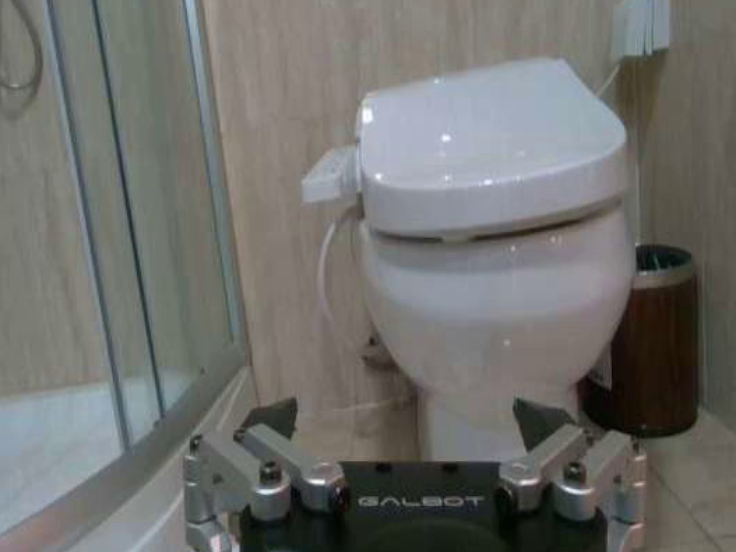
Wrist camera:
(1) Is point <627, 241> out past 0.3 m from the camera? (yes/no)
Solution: Yes.
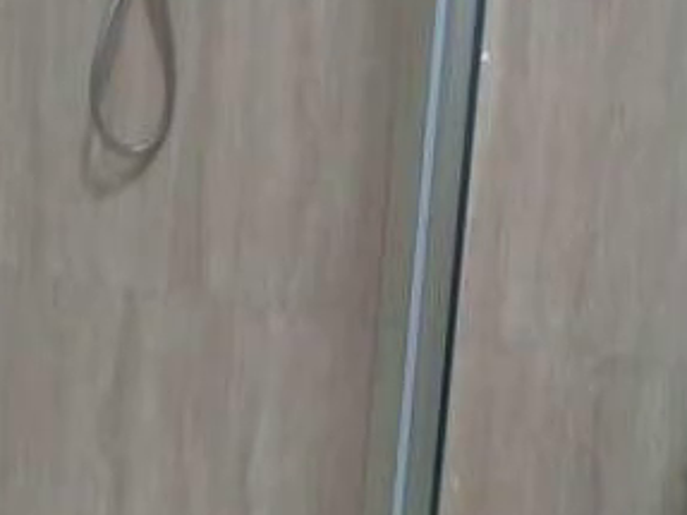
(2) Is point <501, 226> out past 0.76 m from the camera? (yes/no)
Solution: Yes.
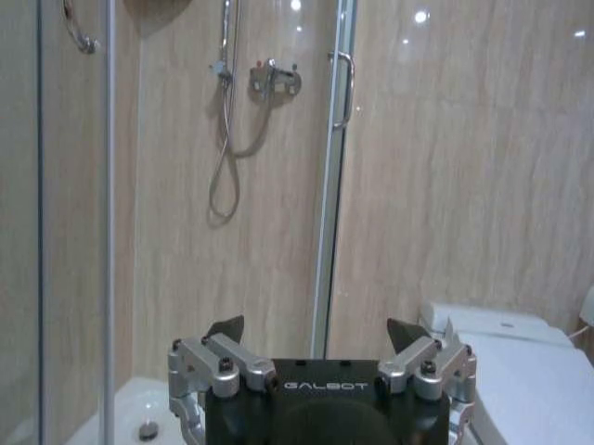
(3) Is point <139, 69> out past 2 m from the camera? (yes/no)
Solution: No.
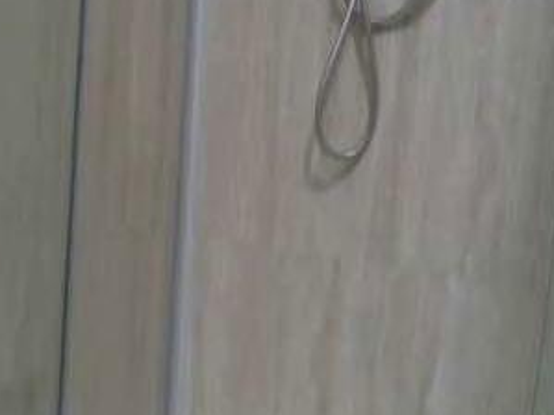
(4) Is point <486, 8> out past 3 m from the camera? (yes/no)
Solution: No.
